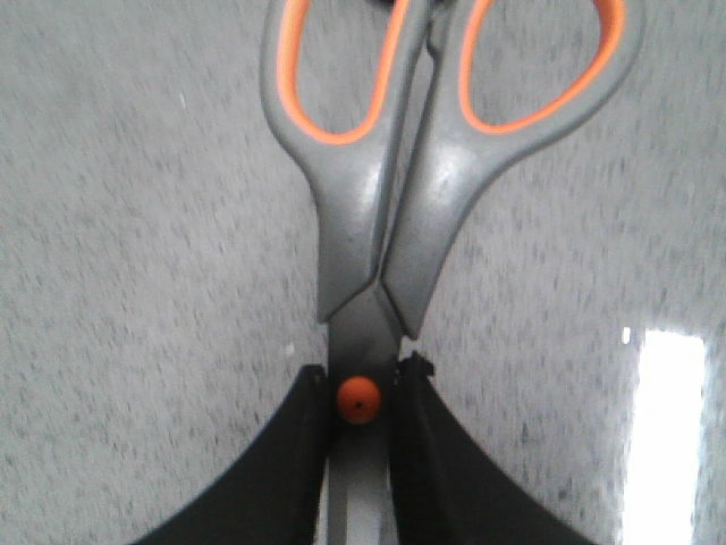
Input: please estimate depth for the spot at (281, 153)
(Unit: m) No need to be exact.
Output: 0.29m
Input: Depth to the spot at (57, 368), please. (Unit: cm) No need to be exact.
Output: 29cm
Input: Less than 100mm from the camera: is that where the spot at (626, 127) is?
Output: No
